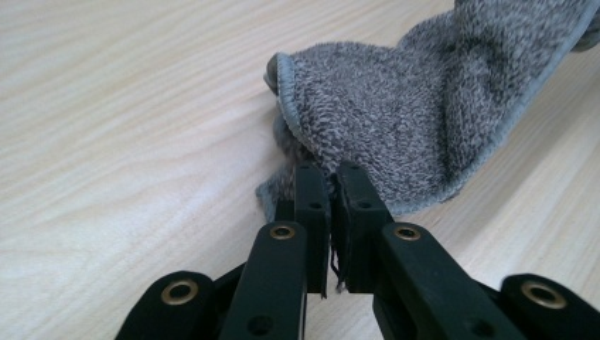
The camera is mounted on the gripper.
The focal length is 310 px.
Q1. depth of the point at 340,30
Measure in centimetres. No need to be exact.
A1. 24 centimetres.

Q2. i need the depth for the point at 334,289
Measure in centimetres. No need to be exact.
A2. 13 centimetres.

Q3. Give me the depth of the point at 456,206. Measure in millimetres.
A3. 163 millimetres.

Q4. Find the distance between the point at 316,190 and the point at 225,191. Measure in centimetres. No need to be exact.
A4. 8 centimetres.

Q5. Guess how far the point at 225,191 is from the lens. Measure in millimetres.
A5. 153 millimetres.

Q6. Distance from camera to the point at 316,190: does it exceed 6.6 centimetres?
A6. Yes.

